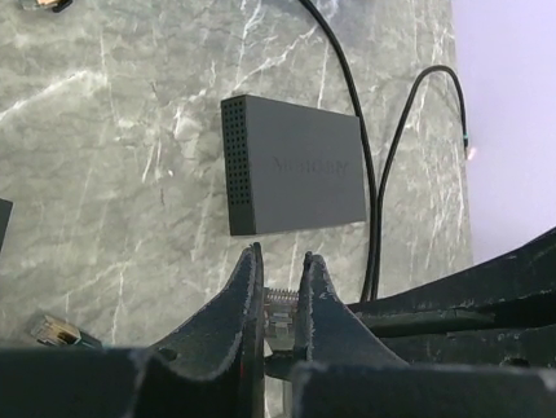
Of the switch @ (294, 167) and point (245, 322), nearest the camera position is point (245, 322).
A straight line from point (506, 119) to the switch @ (294, 167) would be 21 inches long.
Relative to point (417, 52), point (506, 119) is further back by 4 inches.
Point (367, 161) is at a depth of 21 inches.
A straight line from point (417, 52) to point (245, 322) would be 25 inches long.
Seen from the camera, point (18, 281) lies at a depth of 10 inches.
